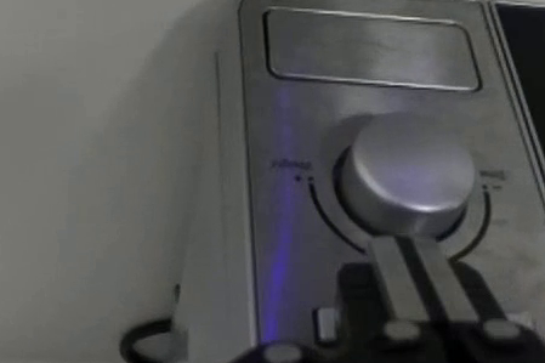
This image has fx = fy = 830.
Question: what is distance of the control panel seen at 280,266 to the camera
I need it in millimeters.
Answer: 185 millimeters.

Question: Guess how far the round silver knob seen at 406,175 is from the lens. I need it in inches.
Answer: 8 inches.

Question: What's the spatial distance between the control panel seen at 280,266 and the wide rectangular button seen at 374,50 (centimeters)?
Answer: 8 centimeters.

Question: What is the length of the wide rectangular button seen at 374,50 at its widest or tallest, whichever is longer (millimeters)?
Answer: 58 millimeters.

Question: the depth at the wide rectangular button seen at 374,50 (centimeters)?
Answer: 23 centimeters.

